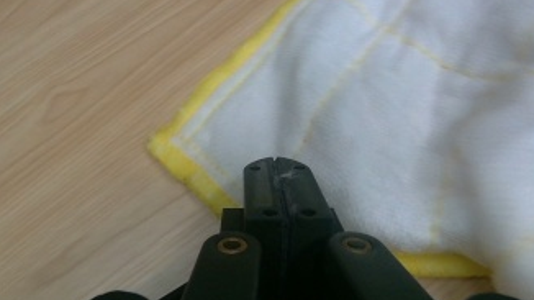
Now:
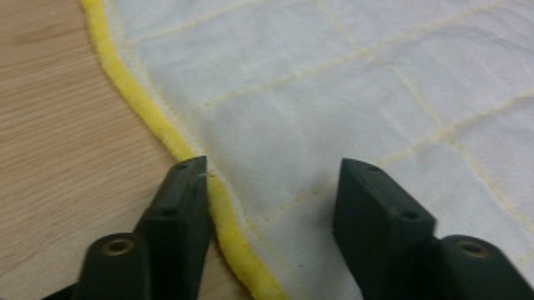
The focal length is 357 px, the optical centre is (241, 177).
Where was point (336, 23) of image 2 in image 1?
[431, 150]
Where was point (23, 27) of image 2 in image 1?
[39, 253]
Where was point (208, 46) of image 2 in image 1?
hidden
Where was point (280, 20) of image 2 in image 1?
[355, 163]
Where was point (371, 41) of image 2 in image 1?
[488, 171]
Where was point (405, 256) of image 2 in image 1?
on the gripper
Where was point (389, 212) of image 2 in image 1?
on the gripper
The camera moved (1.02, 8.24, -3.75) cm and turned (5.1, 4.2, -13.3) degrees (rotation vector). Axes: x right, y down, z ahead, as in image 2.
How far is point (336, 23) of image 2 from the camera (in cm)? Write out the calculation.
Same point in image 1: (431, 150)
Lens distortion: small
With the camera's turn undone = (431, 150) rotated by (-5.1, -4.2, 13.3) degrees = (397, 222)
Shift in y = 222 - 23 = 199 px
Pixels from centre = 222 - 177 = 45 px
Depth = (focal length * move down - pixels from centre * move ahead) / shift = (357 * 8.24 - 45 * (-3.75)) / 199 = (2941.68 - (-168.75)) / 199 = 3110.43 / 199 = 15.6 cm
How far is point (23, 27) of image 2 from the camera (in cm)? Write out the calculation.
Same point in image 1: (39, 253)
Lens distortion: small
With the camera's turn undone = (39, 253) rotated by (-5.1, -4.2, 13.3) degrees = (-18, 236)
Shift in y = 236 - 27 = 209 px
Pixels from centre = 236 - 177 = 59 px
Depth = (focal length * move down - pixels from centre * move ahead) / shift = (357 * 8.24 - 59 * (-3.75)) / 209 = (2941.68 - (-221.25)) / 209 = 3162.93 / 209 = 15.1 cm
